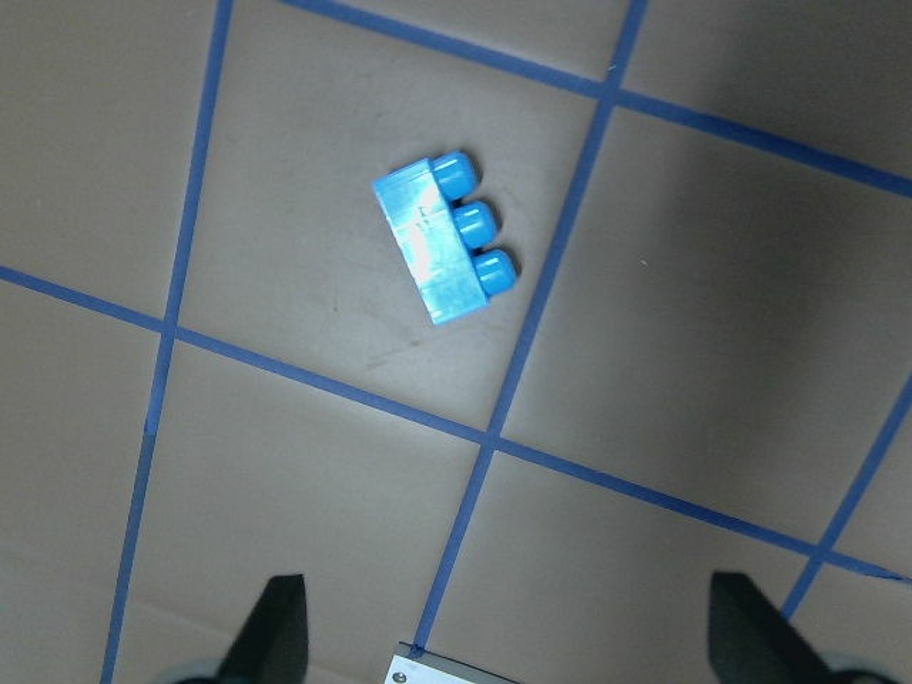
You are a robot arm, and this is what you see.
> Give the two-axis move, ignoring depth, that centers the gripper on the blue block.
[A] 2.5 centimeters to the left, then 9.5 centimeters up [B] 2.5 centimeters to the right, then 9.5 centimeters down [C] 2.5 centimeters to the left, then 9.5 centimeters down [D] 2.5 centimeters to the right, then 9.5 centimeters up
[A] 2.5 centimeters to the left, then 9.5 centimeters up
